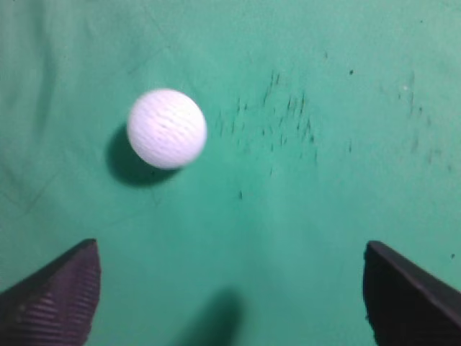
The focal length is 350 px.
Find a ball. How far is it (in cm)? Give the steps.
Position in the image: (167, 124)
Endpoints: (131, 111), (203, 147)
Size in pixels = sqrt((203 - 131)^2 + (147 - 111)^2) = 80 px
True size: about 4.0 cm
Depth = focal length * true size / size in pixels = 350 * 4.0 / 80 = 17.5 cm
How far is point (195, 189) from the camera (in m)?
0.21
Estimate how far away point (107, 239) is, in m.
0.21
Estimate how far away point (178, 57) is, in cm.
21.8
